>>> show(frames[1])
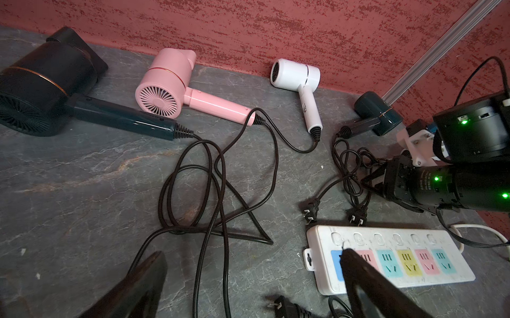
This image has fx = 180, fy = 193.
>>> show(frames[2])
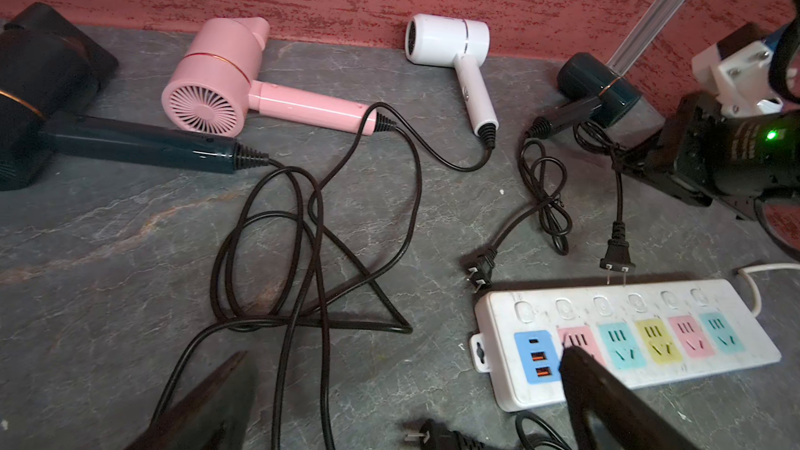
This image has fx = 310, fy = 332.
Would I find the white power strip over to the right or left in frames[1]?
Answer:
Right
